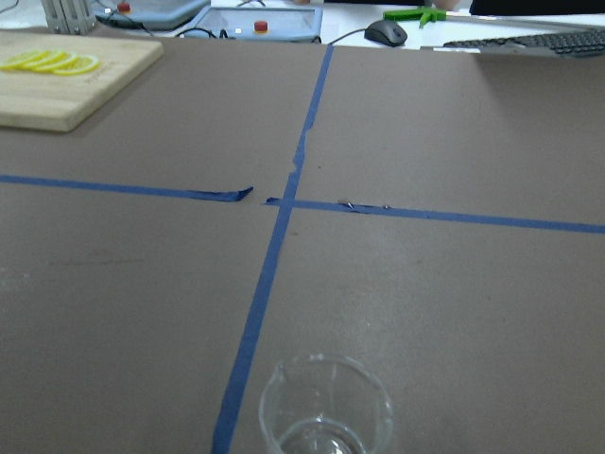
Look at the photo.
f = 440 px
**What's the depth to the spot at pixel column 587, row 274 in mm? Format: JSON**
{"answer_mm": 302}

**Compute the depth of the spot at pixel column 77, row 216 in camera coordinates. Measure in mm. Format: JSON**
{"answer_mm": 343}

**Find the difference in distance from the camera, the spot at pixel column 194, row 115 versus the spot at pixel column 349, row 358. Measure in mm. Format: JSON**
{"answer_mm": 227}

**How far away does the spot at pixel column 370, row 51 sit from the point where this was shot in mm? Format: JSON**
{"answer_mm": 639}

